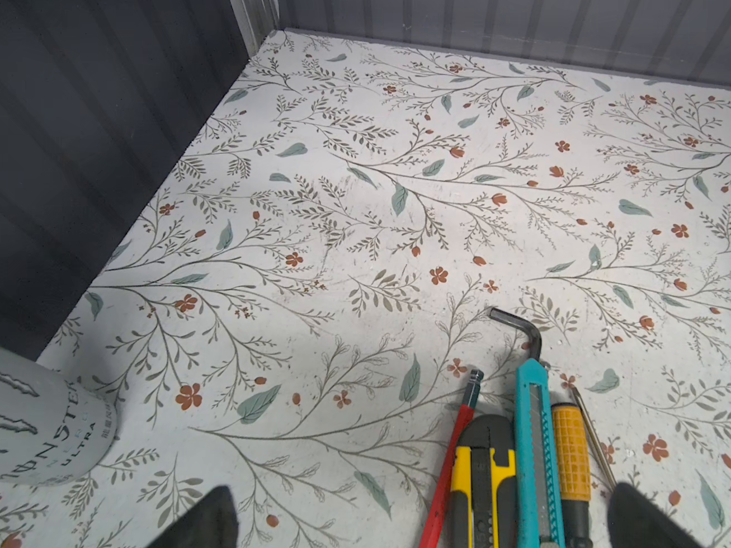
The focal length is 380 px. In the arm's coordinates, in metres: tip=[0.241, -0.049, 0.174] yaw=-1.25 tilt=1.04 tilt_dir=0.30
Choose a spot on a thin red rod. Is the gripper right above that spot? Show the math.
Thin red rod: pixel (440, 496)
Where the gripper would land: (412, 537)
Gap right in the image ≈ 0.018 m
Gap up in the image ≈ 0.022 m
Image right, in the arm's axes = (cos(yaw), sin(yaw)) = (cos(-1.25), sin(-1.25)) = (0.315, -0.949)
Image up, in the arm's axes = (-sin(yaw), cos(yaw)) = (0.949, 0.315)
Move = gap right · image right + gap up · image up = 0.018 · (0.315, -0.949) + 0.022 · (0.949, 0.315) = (0.027, -0.010) m
Target = tip + move = (0.241, -0.049) + (0.027, -0.010) = (0.268, -0.059) m
Distance to move = √(0.027² + (-0.010)²) = 0.029 m
Lined up (within 0.02 m)? 0.029 ≥ 0.02, so no
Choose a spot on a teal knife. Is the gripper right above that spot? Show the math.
Teal knife: pixel (537, 477)
Where the gripper would land: (412, 537)
Gap right in the image ≈ 0.079 m
Gap up in the image ≈ 0.029 m
Image right, in the arm's axes = (cos(yaw), sin(yaw)) = (cos(-1.25), sin(-1.25)) = (0.315, -0.949)
Image up, in the arm's axes = (-sin(yaw), cos(yaw)) = (0.949, 0.315)
Move = gap right · image right + gap up · image up = 0.079 · (0.315, -0.949) + 0.029 · (0.949, 0.315) = (0.052, -0.066) m
Target = tip + move = (0.241, -0.049) + (0.052, -0.066) = (0.293, -0.115) m
Distance to move = √(0.052² + (-0.066)²) = 0.084 m
Lined up (within 0.02 m)? 0.084 ≥ 0.02, so no
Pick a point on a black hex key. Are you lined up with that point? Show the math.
Black hex key: pixel (520, 324)
Where the gripper would land: (412, 537)
Gap right in the image ≈ 0.086 m
Gap up in the image ≈ 0.134 m
Image right, in the arm's axes = (cos(yaw), sin(yaw)) = (cos(-1.25), sin(-1.25)) = (0.315, -0.949)
Image up, in the arm's axes = (-sin(yaw), cos(yaw)) = (0.949, 0.315)
Move = gap right · image right + gap up · image up = 0.086 · (0.315, -0.949) + 0.134 · (0.949, 0.315) = (0.154, -0.039) m
Target = tip + move = (0.241, -0.049) + (0.154, -0.039) = (0.395, -0.088) m
Distance to move = √(0.154² + (-0.039)²) = 0.159 m
Lined up (within 0.02 m)? 0.159 ≥ 0.02, so no
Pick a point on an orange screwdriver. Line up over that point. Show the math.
Orange screwdriver: pixel (571, 449)
Where the gripper would land: (412, 537)
Gap right in the image ≈ 0.103 m
Gap up in the image ≈ 0.044 m
Image right, in the arm's axes = (cos(yaw), sin(yaw)) = (cos(-1.25), sin(-1.25)) = (0.315, -0.949)
Image up, in the arm's axes = (-sin(yaw), cos(yaw)) = (0.949, 0.315)
Move = gap right · image right + gap up · image up = 0.103 · (0.315, -0.949) + 0.044 · (0.949, 0.315) = (0.074, -0.084) m
Target = tip + move = (0.241, -0.049) + (0.074, -0.084) = (0.315, -0.133) m
Distance to move = √(0.074² + (-0.084)²) = 0.112 m
Lined up already (within 0.02 m)? 0.112 ≥ 0.02, so no
